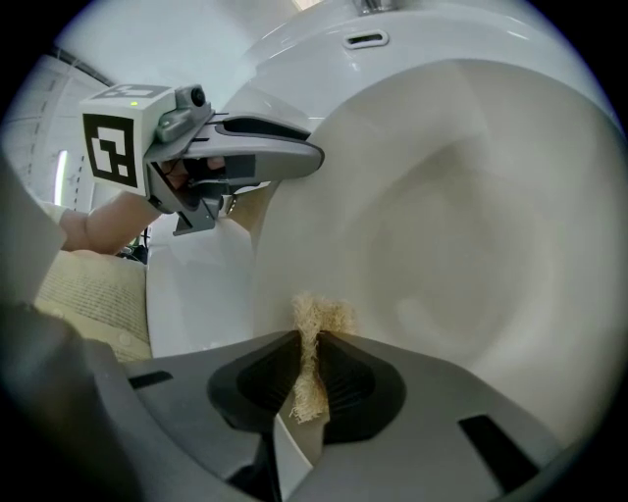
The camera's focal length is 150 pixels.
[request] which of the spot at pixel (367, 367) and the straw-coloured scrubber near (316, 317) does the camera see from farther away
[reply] the straw-coloured scrubber near (316, 317)
